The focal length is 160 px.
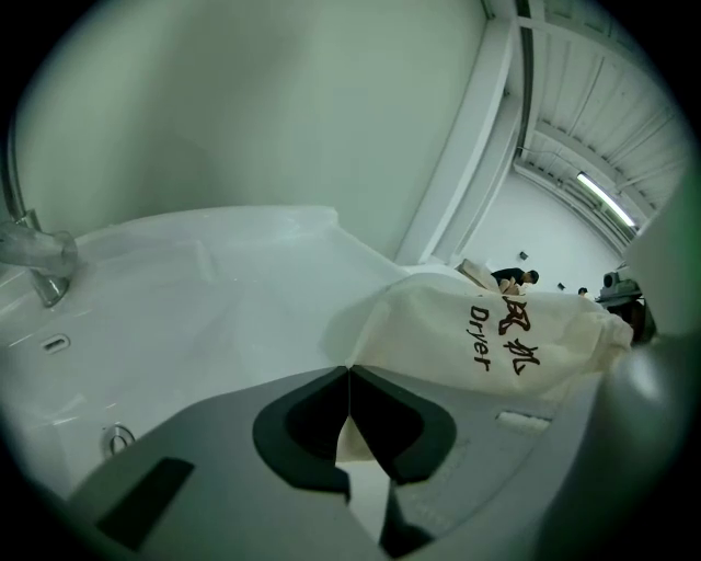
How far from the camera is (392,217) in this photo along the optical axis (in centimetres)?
83.2

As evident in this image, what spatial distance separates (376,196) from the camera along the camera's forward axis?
64.3cm

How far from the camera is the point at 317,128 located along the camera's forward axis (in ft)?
1.07

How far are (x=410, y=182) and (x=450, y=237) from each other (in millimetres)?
1305

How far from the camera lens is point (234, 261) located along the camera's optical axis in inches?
8.53

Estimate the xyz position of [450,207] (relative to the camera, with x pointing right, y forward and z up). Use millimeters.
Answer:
(643, 909, 475)

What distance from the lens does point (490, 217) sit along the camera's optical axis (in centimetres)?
275.2

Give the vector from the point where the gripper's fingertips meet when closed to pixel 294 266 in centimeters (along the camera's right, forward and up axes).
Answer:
(-9.8, 15.1, 7.8)

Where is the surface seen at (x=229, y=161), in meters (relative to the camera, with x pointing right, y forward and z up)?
(-0.251, 0.255, 0.252)

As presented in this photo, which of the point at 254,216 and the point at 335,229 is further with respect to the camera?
the point at 335,229

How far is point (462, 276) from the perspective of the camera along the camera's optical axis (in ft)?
4.44

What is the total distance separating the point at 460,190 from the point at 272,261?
1.15m

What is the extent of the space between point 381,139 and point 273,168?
0.40 metres

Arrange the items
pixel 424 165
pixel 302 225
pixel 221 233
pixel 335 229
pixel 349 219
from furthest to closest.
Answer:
pixel 424 165
pixel 349 219
pixel 335 229
pixel 302 225
pixel 221 233

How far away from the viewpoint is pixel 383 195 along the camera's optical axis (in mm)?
672

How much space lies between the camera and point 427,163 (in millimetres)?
742

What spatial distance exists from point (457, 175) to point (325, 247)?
3.218 feet

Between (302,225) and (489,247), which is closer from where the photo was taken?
(302,225)

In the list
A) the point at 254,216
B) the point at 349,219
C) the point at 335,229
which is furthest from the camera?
the point at 349,219

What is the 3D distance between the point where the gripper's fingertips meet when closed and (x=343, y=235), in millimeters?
296

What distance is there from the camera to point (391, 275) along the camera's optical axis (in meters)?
0.28

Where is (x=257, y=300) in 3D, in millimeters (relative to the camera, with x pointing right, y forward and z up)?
(-113, 188, -23)

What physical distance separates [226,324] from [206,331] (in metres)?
0.02

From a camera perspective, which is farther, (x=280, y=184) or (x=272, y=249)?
(x=280, y=184)

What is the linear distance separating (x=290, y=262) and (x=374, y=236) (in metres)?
0.62

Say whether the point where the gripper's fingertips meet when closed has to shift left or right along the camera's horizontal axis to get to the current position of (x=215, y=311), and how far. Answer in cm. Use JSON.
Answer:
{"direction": "left", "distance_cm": 15.7}
